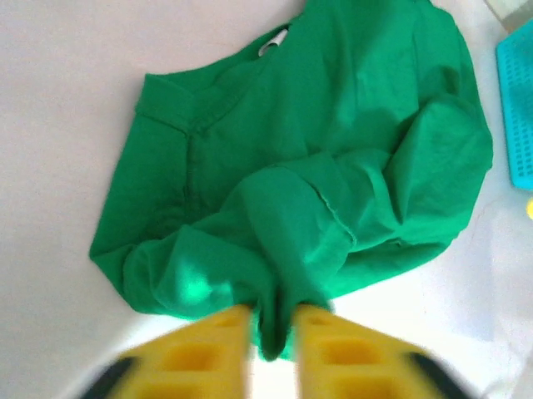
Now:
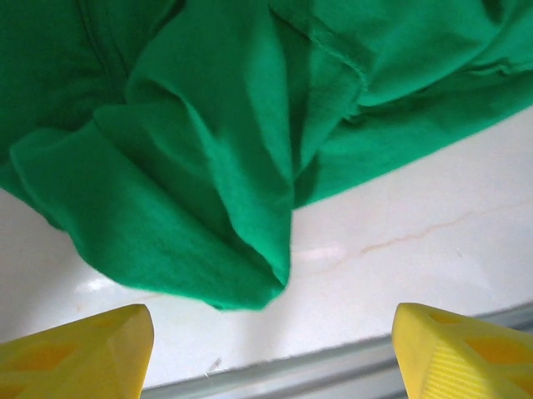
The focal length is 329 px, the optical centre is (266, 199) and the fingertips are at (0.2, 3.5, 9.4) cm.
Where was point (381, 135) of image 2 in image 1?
[342, 270]
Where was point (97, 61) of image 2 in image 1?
[185, 198]
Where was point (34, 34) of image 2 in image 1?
[162, 178]
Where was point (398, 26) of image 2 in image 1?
[361, 216]
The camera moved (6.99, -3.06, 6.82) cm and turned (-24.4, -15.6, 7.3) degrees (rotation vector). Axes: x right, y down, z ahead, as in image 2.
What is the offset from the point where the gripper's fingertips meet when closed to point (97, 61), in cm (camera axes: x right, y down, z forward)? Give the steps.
Match in image 1: (185, 198)
Lens distortion: small
Without the rotation = (185, 198) rotated by (24.4, 15.6, -7.3) degrees = (265, 56)
Shift in x = 265 - 97 = 168 px
Pixels from centre = 265 - 266 = -1 px
Depth = (focal length * move right - pixels from centre * move ahead) / shift = (329 * 6.99 - (-1) * 6.82) / 168 = (2299.71 - (-6.82)) / 168 = 2306.53 / 168 = 13.7 cm
Right of the camera ≈ -7.1 cm
Down from the camera ≈ -5.9 cm
From the fingertips = (right, down, depth) - fingertips = (-7.1, -5.9, 13.7) - (0.2, 3.5, 9.4) = (-7.3, -9.4, 4.3) cm
Between the fingers? no
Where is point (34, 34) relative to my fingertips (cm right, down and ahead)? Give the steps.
Match in image 1: (162, 178)
Lens distortion: small
Without the rotation = (162, 178) rotated by (24.4, 15.6, -7.3) degrees = (238, 38)
Shift in x = 238 - 34 = 204 px
Pixels from centre = 238 - 266 = -28 px
Depth = (focal length * move right - pixels from centre * move ahead) / shift = (329 * 6.99 - (-28) * 6.82) / 204 = (2299.71 - (-190.96)) / 204 = 2490.67 / 204 = 12.2 cm
Right of the camera = (x - centre x) * depth / focal length = (34 - 266) * 12.2 / 329 = -8.6 cm
Down from the camera = (y - centre y) * depth / focal length = (34 - 199) * 12.2 / 329 = -6.1 cm
From the fingertips = (right, down, depth) - fingertips = (-8.6, -6.1, 12.2) - (0.2, 3.5, 9.4) = (-8.8, -9.6, 2.8) cm
Between the fingers? no
